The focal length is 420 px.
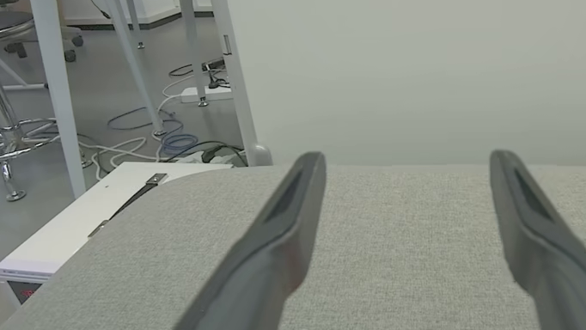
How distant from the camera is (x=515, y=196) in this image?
8.1 cm

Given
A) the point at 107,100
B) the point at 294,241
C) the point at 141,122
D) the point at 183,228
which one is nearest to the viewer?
the point at 294,241

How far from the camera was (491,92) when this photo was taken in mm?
623

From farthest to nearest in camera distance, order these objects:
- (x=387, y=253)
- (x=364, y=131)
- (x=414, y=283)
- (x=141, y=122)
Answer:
(x=141, y=122), (x=364, y=131), (x=387, y=253), (x=414, y=283)

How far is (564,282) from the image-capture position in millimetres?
63

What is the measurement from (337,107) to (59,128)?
76.4 centimetres

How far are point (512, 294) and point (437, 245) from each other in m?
0.076

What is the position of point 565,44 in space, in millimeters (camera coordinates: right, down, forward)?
(398, -178, 540)

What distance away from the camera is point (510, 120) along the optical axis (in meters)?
0.637

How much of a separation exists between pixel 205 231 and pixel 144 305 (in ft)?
0.300

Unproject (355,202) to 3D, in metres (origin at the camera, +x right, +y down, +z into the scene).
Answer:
(0.064, 0.039, 0.434)

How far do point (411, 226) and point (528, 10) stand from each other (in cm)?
39.3

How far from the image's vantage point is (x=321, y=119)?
0.766 metres

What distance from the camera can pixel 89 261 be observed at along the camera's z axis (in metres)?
0.448

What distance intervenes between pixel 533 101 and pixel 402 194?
34.5 centimetres

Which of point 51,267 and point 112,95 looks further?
point 112,95

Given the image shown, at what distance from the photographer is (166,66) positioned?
237.9 centimetres

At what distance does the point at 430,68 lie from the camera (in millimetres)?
638

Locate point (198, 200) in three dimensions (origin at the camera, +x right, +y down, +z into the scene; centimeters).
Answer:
(-10.1, 3.8, 49.9)

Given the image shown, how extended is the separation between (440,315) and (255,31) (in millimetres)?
562

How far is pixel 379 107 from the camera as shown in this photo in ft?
2.329

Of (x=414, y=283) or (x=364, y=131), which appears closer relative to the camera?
(x=414, y=283)
